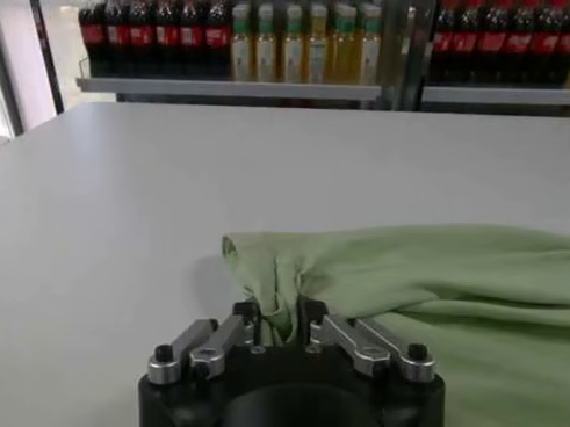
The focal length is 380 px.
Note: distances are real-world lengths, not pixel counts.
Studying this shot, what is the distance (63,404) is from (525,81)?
133.8 centimetres

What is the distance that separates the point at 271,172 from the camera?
0.433 meters

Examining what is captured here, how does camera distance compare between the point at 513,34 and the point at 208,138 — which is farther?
the point at 513,34

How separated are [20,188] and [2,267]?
0.443 ft

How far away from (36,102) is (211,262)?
6.429 feet

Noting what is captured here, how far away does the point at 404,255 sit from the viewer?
289 millimetres

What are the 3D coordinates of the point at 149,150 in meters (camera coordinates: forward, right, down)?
(0.467, -0.170, -0.079)

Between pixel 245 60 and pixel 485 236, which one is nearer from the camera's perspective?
pixel 485 236

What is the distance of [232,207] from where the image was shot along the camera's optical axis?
0.366 meters

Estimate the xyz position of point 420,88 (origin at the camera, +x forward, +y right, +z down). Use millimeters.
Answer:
(1031, 352, -325)

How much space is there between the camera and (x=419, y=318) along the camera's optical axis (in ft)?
0.844

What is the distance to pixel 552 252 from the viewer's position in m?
0.304

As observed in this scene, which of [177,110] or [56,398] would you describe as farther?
[177,110]

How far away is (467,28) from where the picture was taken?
107.1cm

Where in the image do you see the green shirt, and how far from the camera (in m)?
(439, 290), 0.258 m

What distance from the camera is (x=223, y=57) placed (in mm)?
1093

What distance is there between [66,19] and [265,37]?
1.012 m

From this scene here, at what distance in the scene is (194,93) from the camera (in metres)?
1.114
